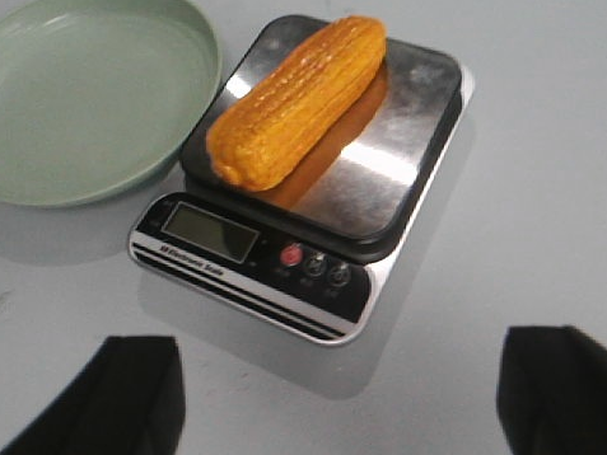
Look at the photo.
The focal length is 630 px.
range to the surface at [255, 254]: 34.7cm
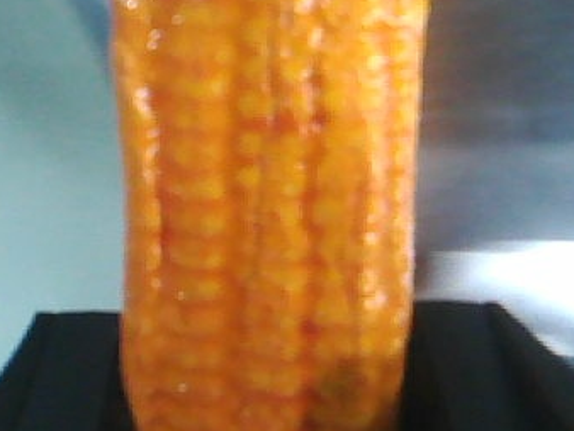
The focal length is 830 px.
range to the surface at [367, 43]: 9.9cm
